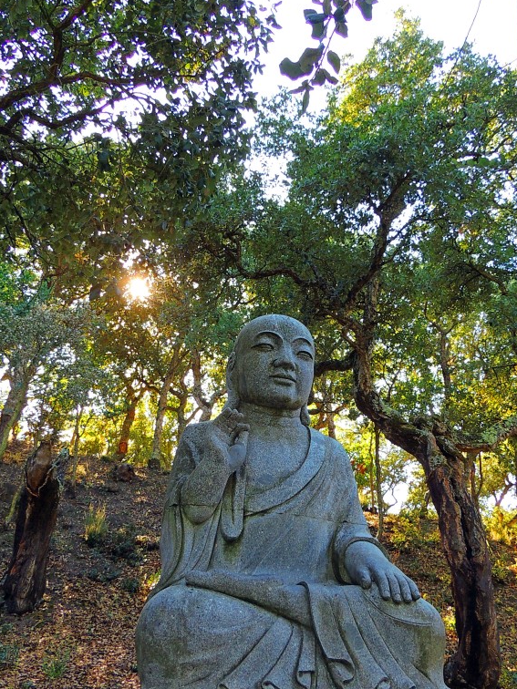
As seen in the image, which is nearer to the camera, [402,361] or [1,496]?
[402,361]

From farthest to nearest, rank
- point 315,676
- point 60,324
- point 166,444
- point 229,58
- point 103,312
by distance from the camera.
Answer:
point 166,444 > point 103,312 > point 60,324 > point 229,58 > point 315,676

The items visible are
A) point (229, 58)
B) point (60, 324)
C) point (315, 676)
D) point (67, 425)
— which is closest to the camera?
point (315, 676)

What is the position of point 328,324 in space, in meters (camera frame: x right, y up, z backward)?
(1.26, 0.35, -12.09)

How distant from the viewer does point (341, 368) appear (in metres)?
11.2

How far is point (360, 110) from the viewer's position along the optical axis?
14.4 metres

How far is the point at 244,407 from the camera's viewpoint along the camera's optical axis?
4.66m

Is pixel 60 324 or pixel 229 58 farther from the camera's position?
pixel 60 324

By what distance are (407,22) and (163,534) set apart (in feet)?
45.6

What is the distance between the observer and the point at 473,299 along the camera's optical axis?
38.4 ft

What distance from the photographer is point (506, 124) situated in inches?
444

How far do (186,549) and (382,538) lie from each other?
39.4ft

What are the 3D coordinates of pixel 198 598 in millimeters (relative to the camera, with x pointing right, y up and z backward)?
(-300, -1271, -3364)

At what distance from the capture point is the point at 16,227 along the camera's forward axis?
30.1ft

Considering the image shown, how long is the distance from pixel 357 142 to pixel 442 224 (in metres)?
1.97

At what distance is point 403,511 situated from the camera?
748 inches

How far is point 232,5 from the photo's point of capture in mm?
7631

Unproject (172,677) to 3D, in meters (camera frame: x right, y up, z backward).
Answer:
(-0.40, -1.56, -3.14)

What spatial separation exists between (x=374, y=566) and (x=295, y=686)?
30.1 inches

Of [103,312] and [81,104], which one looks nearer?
[81,104]

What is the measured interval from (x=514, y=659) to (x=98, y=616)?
662 cm

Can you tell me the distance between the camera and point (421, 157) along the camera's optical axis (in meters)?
9.81

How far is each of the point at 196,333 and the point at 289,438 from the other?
738 centimetres
